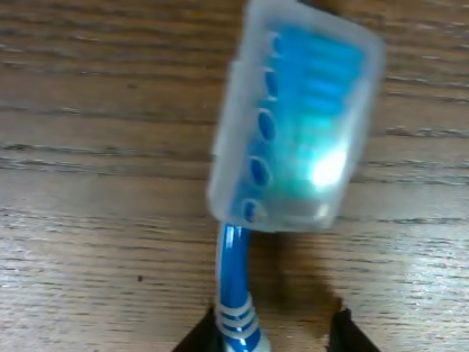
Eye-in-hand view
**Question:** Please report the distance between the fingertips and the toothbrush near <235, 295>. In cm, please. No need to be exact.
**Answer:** around 2 cm

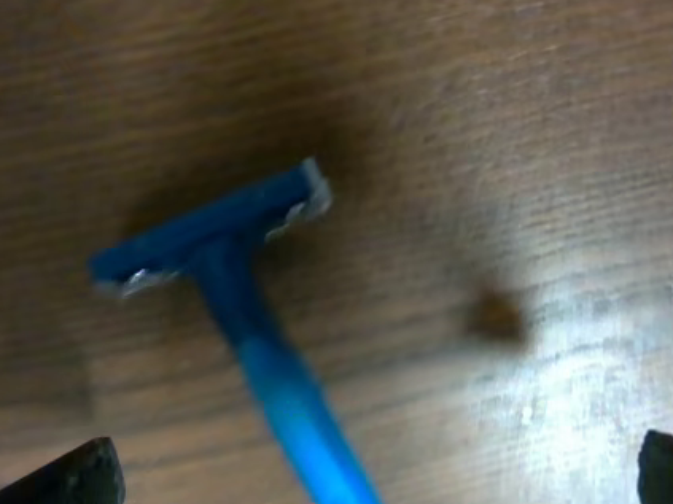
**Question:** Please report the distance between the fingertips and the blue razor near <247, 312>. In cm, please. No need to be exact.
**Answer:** around 4 cm

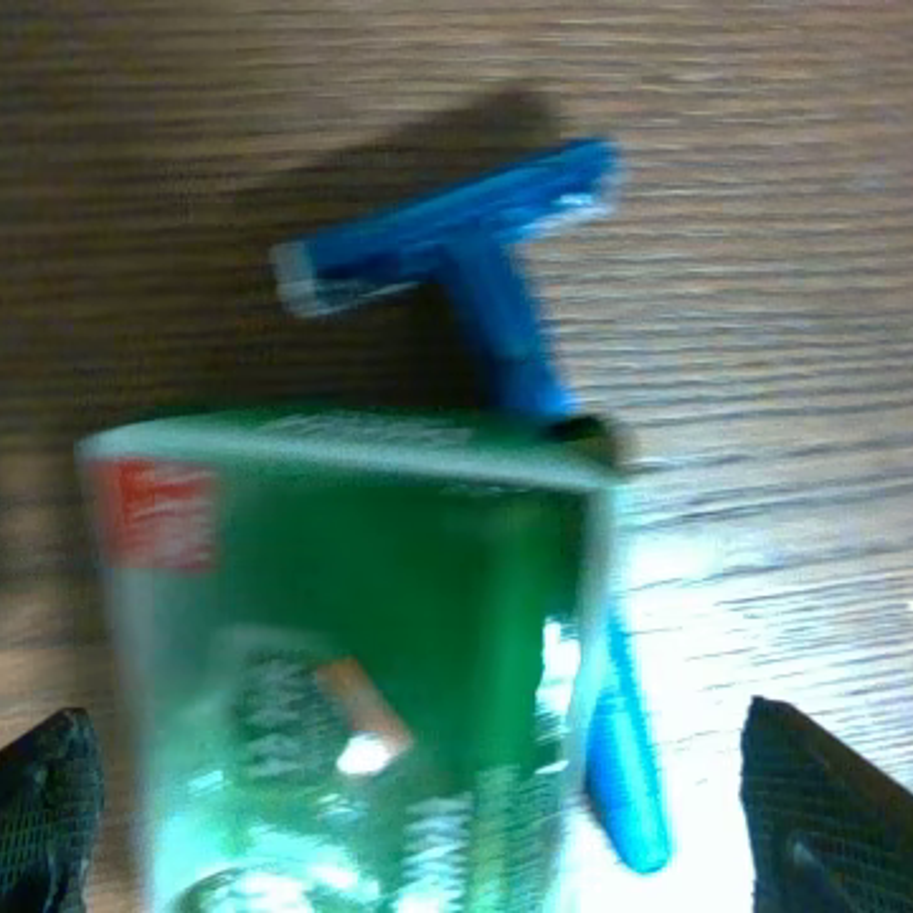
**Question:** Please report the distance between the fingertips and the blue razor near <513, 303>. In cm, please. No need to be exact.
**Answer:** around 6 cm

